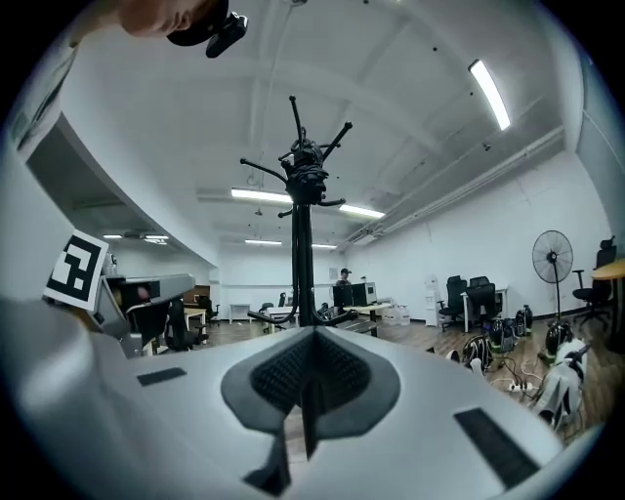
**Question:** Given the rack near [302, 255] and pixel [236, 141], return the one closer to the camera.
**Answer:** rack near [302, 255]

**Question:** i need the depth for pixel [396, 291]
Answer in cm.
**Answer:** 427

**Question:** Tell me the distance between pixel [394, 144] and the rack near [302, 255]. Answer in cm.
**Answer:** 349

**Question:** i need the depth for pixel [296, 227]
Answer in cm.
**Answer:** 37

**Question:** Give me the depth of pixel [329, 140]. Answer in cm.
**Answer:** 247

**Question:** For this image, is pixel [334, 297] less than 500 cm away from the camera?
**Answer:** yep

